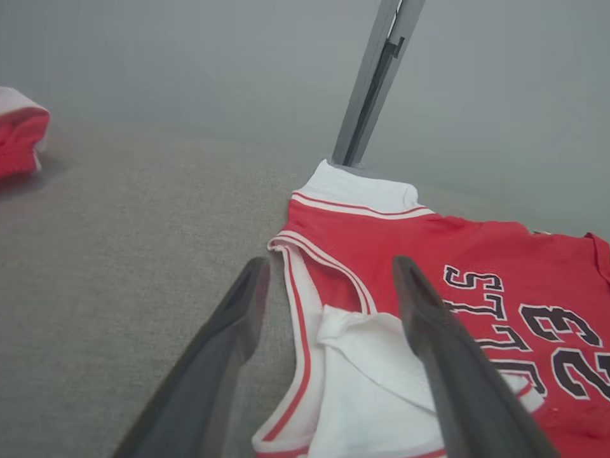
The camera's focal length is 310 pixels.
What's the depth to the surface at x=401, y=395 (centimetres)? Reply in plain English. The surface at x=401, y=395 sits about 17.1 cm away.
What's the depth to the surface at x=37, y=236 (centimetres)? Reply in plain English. The surface at x=37, y=236 sits about 21.3 cm away.
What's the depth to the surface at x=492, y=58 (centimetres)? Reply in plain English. The surface at x=492, y=58 sits about 58.3 cm away.
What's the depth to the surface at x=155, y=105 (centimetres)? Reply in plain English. The surface at x=155, y=105 sits about 64.7 cm away.
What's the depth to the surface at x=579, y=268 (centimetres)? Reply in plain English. The surface at x=579, y=268 sits about 32.9 cm away.
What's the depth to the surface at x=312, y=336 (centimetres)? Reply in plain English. The surface at x=312, y=336 sits about 18.6 cm away.
